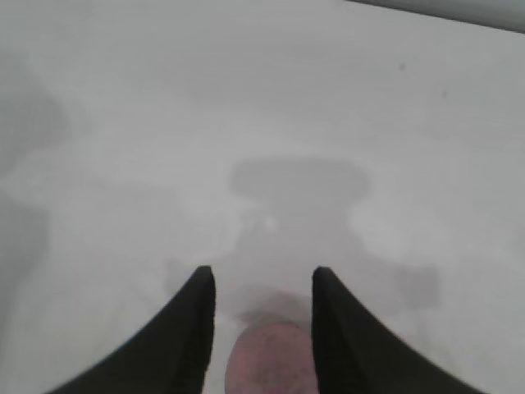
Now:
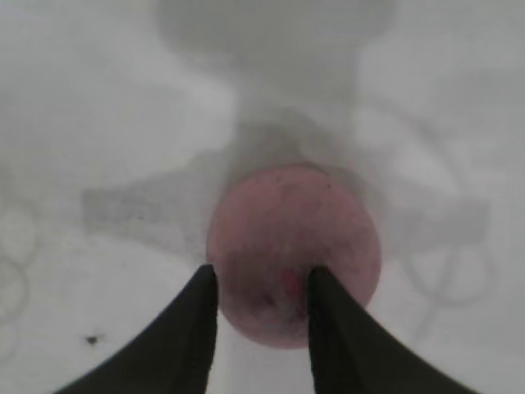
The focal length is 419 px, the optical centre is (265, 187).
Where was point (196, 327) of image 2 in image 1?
on the gripper
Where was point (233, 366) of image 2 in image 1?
out of view
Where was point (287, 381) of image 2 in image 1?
out of view
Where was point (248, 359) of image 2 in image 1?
out of view
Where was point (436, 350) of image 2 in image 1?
out of view
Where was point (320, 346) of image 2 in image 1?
on the gripper
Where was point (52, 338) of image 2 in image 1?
out of view
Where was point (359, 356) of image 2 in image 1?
on the gripper
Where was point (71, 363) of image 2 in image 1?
out of view
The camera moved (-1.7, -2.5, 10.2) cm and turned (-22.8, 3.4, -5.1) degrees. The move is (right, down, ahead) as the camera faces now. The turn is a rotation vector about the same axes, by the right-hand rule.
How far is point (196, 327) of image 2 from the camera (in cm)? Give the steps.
Match in image 1: it moves with the camera, so can't triangulate
Depth ~ 9.1 cm
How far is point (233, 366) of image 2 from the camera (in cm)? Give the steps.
Match in image 1: out of view, so can't triangulate
Depth ~ 22.3 cm
